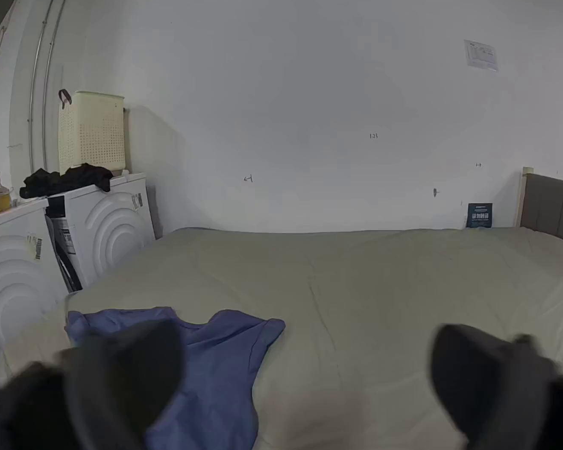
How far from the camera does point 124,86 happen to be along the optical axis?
1.226m

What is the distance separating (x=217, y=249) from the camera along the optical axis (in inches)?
40.31

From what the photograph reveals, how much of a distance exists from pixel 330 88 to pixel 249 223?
0.819m

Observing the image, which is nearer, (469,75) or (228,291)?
(228,291)

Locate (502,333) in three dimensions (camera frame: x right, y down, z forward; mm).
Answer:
(496, 262, 359)

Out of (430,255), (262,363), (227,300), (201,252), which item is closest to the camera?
(262,363)

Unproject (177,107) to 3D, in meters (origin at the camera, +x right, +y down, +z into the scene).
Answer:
(-0.614, -0.656, 1.207)

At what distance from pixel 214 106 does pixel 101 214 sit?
78.3 cm

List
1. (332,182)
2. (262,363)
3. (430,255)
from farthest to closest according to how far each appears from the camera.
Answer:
(332,182), (430,255), (262,363)

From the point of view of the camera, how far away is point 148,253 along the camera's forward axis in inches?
38.88

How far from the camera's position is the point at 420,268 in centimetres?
71.9

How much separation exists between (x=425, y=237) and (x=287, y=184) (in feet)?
2.357

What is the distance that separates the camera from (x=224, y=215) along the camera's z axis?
4.379ft

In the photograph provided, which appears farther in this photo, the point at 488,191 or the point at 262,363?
the point at 488,191

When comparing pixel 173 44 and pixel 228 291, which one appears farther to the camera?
pixel 173 44

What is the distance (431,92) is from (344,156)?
577 mm

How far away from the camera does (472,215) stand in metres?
1.056

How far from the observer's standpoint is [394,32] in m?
0.870

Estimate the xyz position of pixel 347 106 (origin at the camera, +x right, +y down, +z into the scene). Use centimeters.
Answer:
(31.0, -57.1, 104.5)

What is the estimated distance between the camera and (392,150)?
1.063m

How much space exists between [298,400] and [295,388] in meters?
0.025

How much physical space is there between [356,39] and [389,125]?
1.583ft

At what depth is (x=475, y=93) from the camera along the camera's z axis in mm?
865
